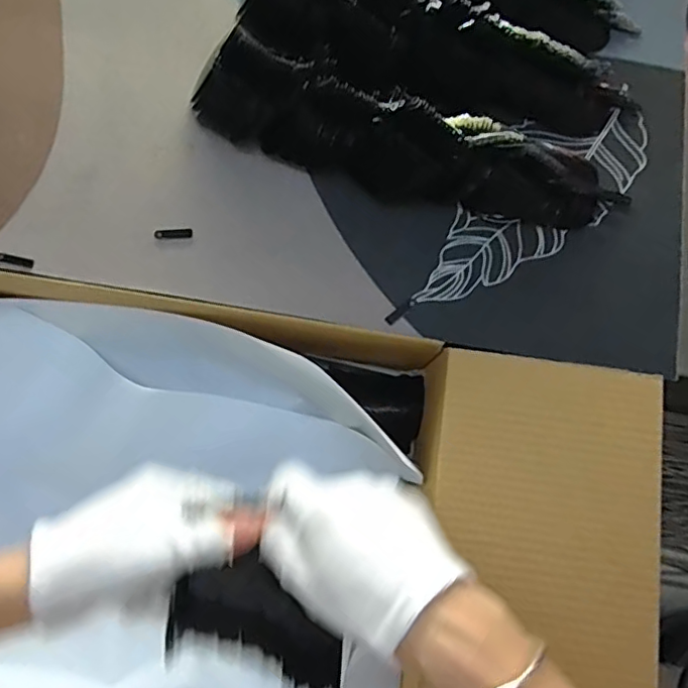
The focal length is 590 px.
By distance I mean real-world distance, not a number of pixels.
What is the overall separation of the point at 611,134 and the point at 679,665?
1.384 ft

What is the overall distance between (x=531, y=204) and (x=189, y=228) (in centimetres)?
24.9

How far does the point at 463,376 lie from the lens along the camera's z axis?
408mm

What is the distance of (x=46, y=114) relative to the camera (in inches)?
16.99

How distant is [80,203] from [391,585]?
0.33 metres

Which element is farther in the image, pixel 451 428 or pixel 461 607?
pixel 451 428

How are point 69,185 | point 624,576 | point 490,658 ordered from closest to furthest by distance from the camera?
point 490,658
point 624,576
point 69,185

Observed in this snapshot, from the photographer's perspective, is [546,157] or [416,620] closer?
[416,620]

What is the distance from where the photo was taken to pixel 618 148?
46.0 centimetres

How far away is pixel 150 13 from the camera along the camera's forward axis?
448 millimetres

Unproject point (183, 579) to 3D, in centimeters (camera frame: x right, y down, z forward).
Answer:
(-8.5, 12.5, 31.1)

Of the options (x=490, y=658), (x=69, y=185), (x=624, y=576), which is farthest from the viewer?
(x=69, y=185)

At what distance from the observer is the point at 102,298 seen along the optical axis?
1.350 ft

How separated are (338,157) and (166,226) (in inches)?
5.16

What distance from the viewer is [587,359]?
0.42m

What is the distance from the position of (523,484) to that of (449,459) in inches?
2.02

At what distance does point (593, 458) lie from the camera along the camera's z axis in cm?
39.5

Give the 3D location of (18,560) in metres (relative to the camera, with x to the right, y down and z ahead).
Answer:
(-0.159, 0.106, 0.285)

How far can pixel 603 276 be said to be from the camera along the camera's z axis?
435 mm

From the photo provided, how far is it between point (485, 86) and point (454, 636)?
14.79 inches

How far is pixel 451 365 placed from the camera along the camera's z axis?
1.342ft

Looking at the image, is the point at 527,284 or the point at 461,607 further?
the point at 527,284

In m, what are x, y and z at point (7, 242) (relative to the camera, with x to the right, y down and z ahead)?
(-0.235, -0.071, 0.409)
